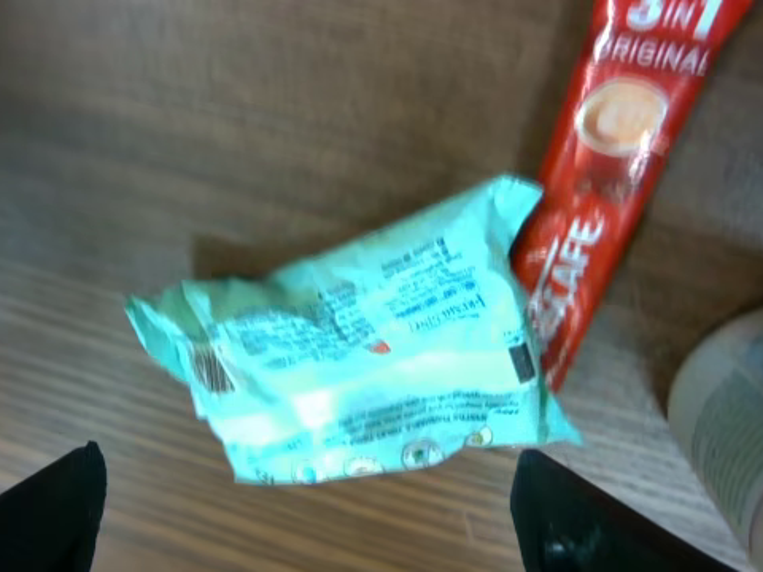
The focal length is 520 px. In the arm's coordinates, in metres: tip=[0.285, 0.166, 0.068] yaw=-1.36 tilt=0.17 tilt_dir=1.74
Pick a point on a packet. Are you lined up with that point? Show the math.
Packet: pixel (353, 363)
Spot straight below the gripper: (339, 339)
Offset right in the image ≈ 0.004 m
Offset up in the image ≈ -0.007 m
Image right, in the arm's axes = (cos(yaw), sin(yaw)) = (cos(-1.36), sin(-1.36)) = (0.209, -0.978)
Image up, in the arm's axes = (-sin(yaw), cos(yaw)) = (0.978, 0.209)
Move = offset right × image right + offset up × image up = 0.004 × (0.209, -0.978) + (-0.007) × (0.978, 0.209) = (-0.006, -0.005) m
Target = tip + move = (0.285, 0.166) + (-0.006, -0.005) = (0.279, 0.161) m
Distance to move = √((-0.006)² + (-0.005)²) = 0.008 m
Lined up (within 0.02 m)? 0.008 < 0.02, so yes
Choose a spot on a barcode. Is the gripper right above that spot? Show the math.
Barcode: pixel (209, 371)
Spot straight below the gripper: (339, 339)
Offset right in the image ≈ -0.037 m
Offset up in the image ≈ -0.012 m
Image right, in the arm's axes = (cos(yaw), sin(yaw)) = (cos(-1.36), sin(-1.36)) = (0.209, -0.978)
Image up, in the arm's axes = (-sin(yaw), cos(yaw)) = (0.978, 0.209)
Move = offset right × image right + offset up × image up = -0.037 × (0.209, -0.978) + (-0.012) × (0.978, 0.209) = (-0.019, 0.034) m
Target = tip + move = (0.285, 0.166) + (-0.019, 0.034) = (0.266, 0.200) m
Distance to move = √((-0.019)² + 0.034²) = 0.039 m
Lined up (within 0.02 m)? 0.039 ≥ 0.02, so no
